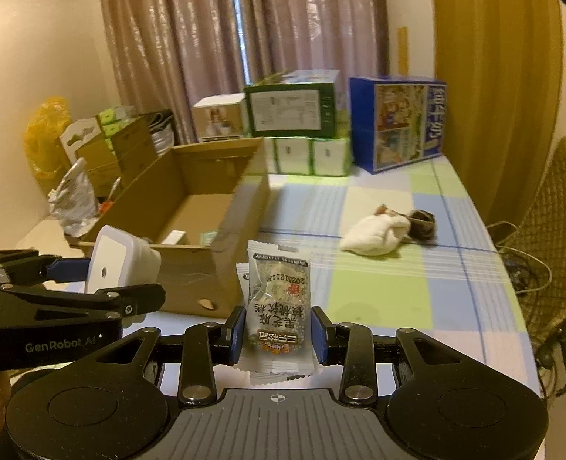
What's the distance from my viewpoint to point (58,106)? I need it in millimetres.
1110 mm
what depth is point (363,307) at
I need it in millimetres.
353 mm
How far from point (363,307) is point (392,266)? I need it in millimetres.
95 mm
What's the distance from my viewpoint to point (477,106)? I need it in millimetres.
621 mm
How far from the camera would you say point (392,266) is? I need it in millimetres.
406 mm
